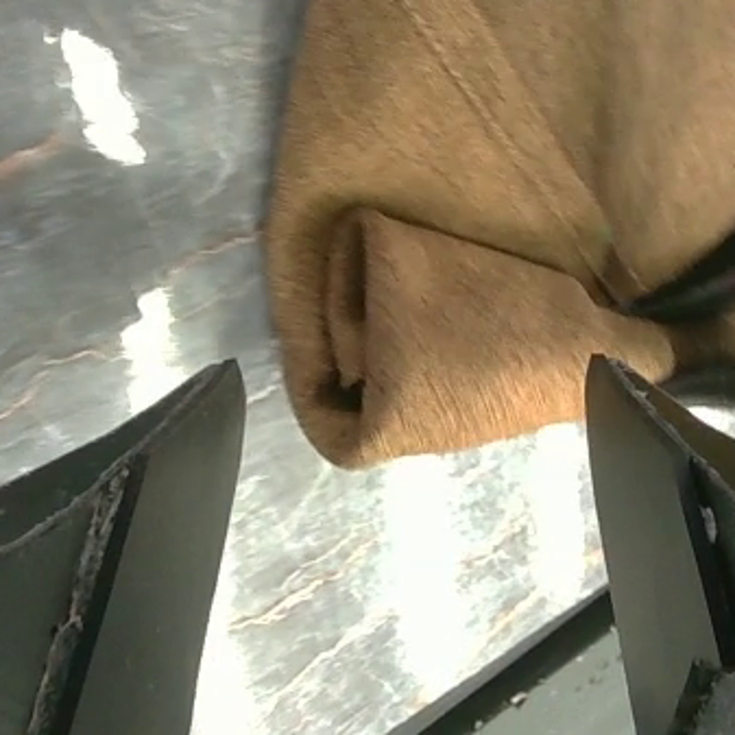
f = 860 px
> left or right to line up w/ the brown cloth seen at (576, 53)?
right
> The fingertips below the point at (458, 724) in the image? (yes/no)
no
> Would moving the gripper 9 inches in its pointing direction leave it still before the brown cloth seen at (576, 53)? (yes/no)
no
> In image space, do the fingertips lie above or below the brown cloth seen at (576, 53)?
below
